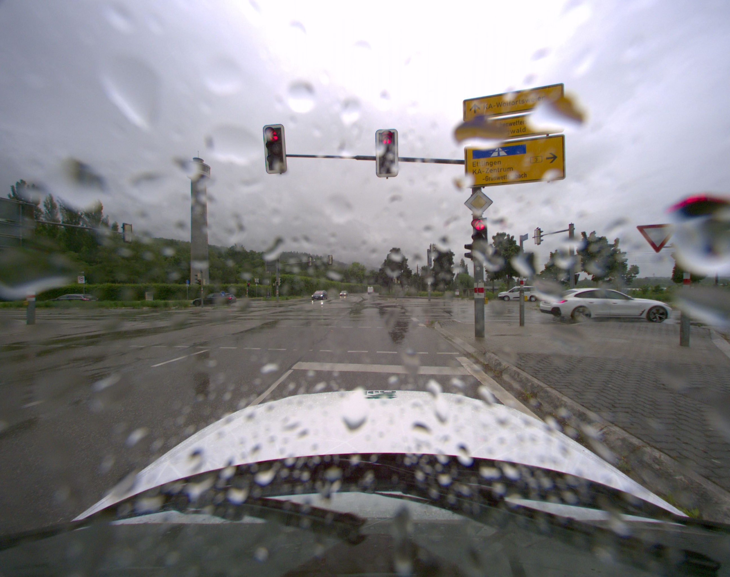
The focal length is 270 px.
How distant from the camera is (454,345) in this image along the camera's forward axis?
722 cm

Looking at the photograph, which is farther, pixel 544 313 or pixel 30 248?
pixel 30 248

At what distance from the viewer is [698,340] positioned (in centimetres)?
699

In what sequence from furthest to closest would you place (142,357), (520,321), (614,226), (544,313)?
(544,313) > (520,321) > (614,226) > (142,357)

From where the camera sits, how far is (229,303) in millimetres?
26635

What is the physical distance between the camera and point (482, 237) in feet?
25.4

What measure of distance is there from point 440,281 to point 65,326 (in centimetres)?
4227

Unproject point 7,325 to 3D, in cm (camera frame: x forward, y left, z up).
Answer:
(1347, 1787, -187)

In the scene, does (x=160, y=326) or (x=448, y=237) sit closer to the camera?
(x=448, y=237)

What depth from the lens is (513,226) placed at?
7953mm

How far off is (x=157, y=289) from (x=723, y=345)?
5556 cm

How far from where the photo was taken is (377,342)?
7.49 metres

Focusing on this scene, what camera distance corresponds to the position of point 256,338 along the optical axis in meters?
8.42

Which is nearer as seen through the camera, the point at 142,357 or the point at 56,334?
the point at 142,357

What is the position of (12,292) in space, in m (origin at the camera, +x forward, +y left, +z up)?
(39.22, 51.37, -0.75)

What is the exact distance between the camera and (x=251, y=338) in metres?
8.32

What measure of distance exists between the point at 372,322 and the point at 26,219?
18.1 metres

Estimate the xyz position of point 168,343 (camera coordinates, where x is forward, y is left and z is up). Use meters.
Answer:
(7.85, 5.80, -1.62)

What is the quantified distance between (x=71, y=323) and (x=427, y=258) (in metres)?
29.0

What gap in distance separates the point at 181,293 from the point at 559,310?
50786 mm

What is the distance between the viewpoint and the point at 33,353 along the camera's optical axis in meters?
13.7

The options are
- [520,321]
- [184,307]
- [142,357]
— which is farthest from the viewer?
[184,307]

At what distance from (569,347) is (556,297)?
260 inches
